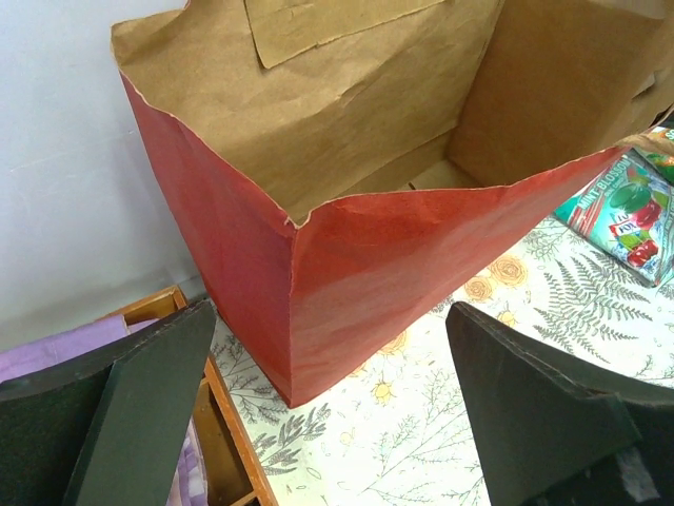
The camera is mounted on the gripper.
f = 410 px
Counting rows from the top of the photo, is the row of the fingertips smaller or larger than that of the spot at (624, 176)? The row number is larger for the fingertips.
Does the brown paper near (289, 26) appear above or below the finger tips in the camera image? In the camera image, the brown paper near (289, 26) is above the finger tips.
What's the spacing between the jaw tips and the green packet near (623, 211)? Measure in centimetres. 42.2 centimeters in a straight line.
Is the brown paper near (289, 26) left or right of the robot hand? For the brown paper near (289, 26), it's left.
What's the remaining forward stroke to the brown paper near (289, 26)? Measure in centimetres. Approx. 15.5 centimeters.
